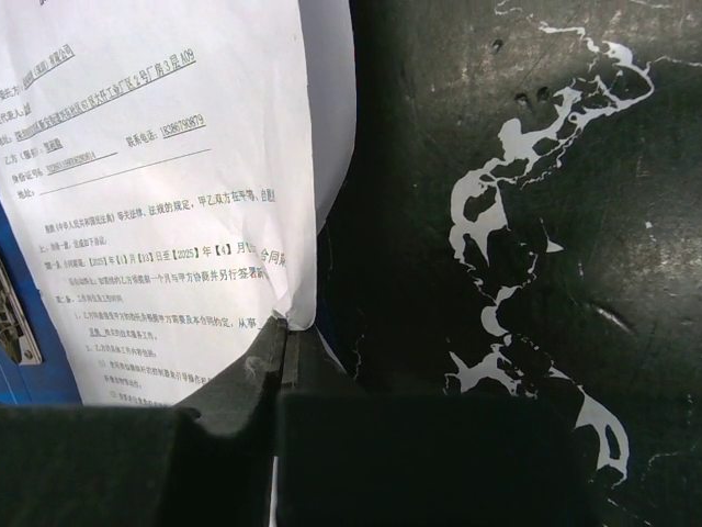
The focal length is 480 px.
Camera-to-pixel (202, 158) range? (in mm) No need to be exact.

165 millimetres

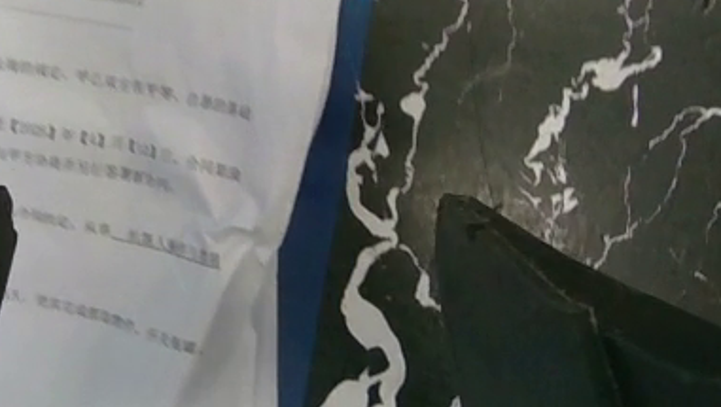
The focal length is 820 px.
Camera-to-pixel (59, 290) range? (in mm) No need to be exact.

253 millimetres

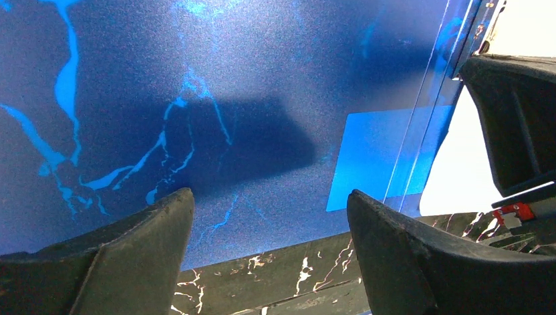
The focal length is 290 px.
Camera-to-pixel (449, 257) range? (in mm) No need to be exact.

65 millimetres

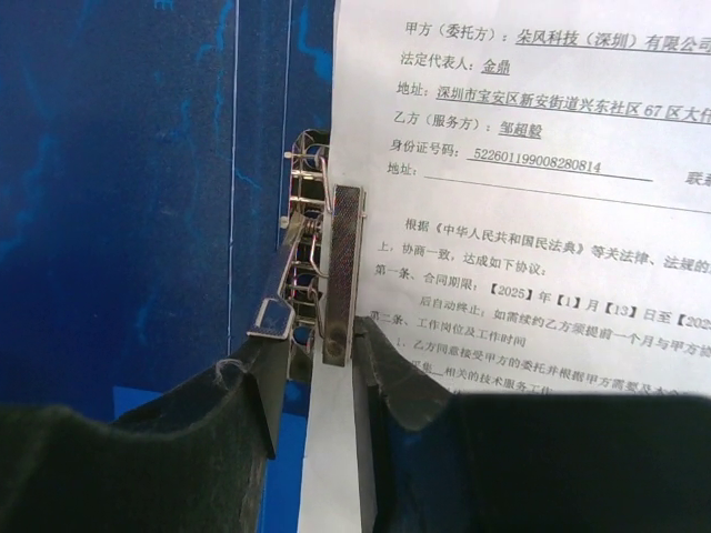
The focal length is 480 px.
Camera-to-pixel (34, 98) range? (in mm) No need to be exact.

178 millimetres

